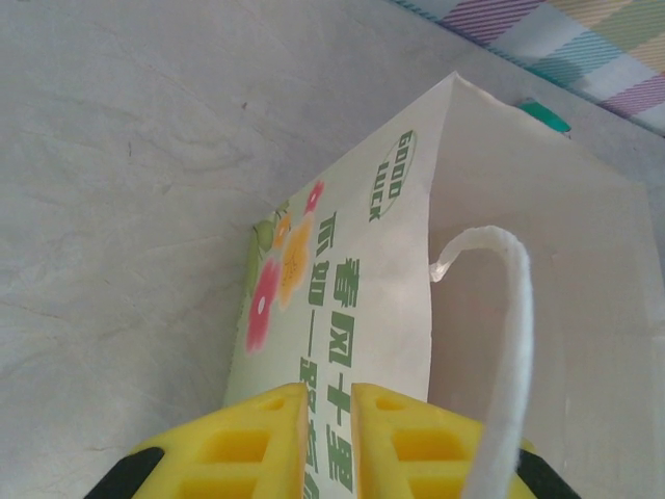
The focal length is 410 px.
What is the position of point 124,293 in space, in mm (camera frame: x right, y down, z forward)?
(-159, 34, 319)

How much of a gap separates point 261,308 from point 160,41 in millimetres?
262

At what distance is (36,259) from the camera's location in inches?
11.67

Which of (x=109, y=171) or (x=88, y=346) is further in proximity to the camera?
(x=109, y=171)

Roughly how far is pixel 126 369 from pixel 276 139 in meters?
0.242

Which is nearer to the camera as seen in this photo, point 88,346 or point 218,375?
point 88,346

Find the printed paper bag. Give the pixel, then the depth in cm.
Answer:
(344, 301), 16.2 cm

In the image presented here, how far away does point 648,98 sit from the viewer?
0.671 metres

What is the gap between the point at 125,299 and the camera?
0.319 m

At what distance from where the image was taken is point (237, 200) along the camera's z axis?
0.371m

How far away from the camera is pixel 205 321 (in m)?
0.344

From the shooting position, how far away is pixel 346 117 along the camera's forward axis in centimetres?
43.9

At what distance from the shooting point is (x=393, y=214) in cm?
14.6

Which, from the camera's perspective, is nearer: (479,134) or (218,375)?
(479,134)

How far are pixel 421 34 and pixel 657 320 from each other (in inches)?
17.58

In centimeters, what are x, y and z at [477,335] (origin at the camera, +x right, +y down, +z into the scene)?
(10.3, 5.8, 27.9)

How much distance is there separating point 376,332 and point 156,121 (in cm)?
30.0

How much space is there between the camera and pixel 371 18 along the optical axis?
47.5 centimetres
